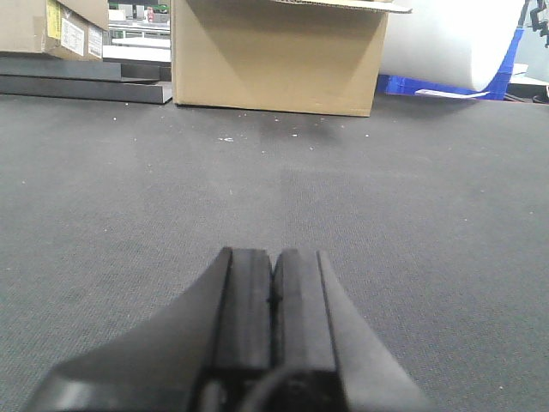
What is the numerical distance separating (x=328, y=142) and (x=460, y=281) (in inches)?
16.16

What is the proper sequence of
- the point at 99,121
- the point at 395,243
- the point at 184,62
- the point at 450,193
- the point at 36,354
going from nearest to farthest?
the point at 36,354
the point at 395,243
the point at 450,193
the point at 99,121
the point at 184,62

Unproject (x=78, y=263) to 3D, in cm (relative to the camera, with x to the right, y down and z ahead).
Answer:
(-15.6, 6.5, 36.1)

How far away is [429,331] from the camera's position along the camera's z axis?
0.315 meters

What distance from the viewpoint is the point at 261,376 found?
7.4 centimetres

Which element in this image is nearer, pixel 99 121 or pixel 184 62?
pixel 99 121

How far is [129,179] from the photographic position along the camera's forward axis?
0.535m

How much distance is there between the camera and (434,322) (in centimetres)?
32.6

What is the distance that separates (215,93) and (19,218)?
0.550 m

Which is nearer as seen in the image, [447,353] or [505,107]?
[447,353]

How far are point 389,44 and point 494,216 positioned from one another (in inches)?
28.23

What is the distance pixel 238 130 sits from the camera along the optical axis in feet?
2.579

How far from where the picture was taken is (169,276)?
353 millimetres

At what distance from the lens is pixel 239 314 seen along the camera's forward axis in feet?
0.287

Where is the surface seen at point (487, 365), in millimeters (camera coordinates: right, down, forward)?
(150, 120, 288)

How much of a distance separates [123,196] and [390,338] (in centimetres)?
32.5

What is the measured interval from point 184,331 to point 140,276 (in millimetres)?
293

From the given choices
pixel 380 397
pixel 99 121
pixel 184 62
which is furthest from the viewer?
pixel 184 62

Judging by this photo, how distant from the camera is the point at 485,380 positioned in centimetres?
27.5

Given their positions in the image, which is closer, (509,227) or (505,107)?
(509,227)

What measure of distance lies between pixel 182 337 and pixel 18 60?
39.32 inches

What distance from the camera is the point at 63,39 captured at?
87.1cm

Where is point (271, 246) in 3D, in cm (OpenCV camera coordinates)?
(0.7, 5.8, 41.0)
